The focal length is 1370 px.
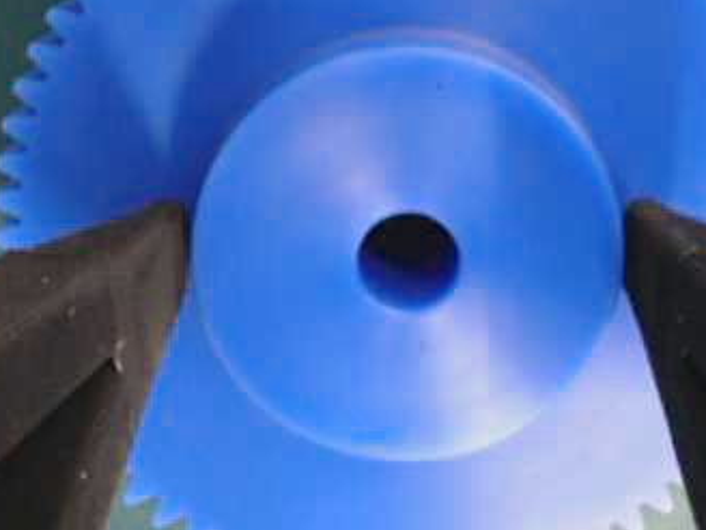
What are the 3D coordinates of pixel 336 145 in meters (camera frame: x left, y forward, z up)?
(0.002, 0.146, 0.013)

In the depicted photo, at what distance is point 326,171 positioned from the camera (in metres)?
0.147

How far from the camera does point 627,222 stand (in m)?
0.160

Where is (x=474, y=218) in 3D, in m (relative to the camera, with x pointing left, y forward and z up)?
(-0.013, 0.148, 0.005)

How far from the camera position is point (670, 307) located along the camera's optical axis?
14.3 centimetres

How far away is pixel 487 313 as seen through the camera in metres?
0.151

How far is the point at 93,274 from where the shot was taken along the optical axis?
132 mm

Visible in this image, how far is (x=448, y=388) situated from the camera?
0.153m

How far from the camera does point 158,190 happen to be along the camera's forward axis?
159mm

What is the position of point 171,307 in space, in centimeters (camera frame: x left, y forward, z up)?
(2.0, 15.4, -0.5)

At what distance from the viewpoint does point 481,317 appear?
5.97 inches

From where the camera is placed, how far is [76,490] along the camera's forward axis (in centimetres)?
13.6
